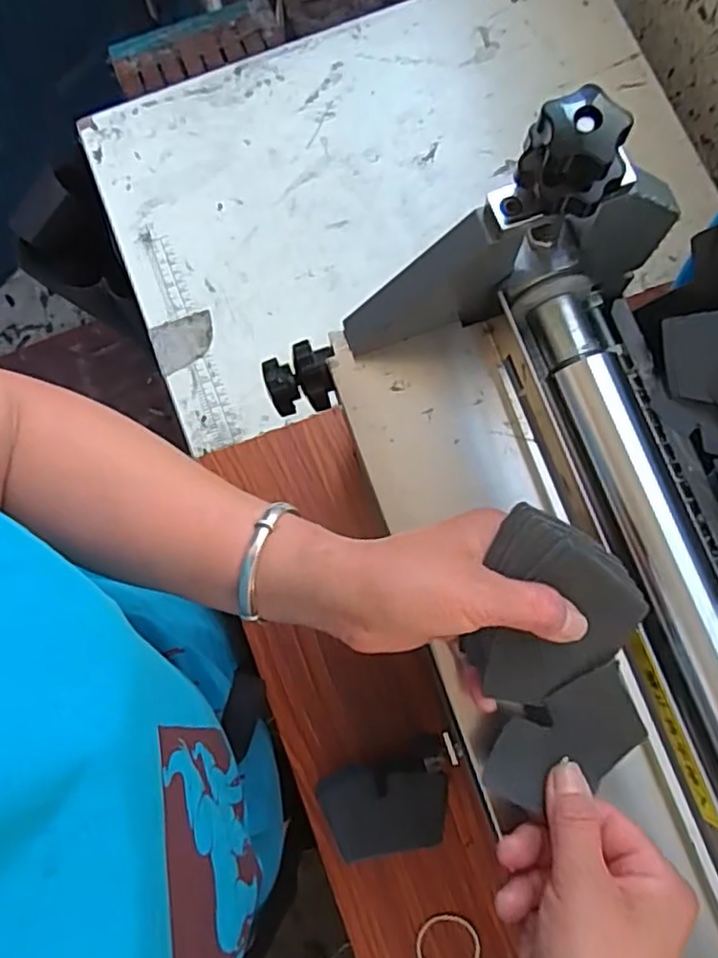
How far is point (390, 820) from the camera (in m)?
0.488
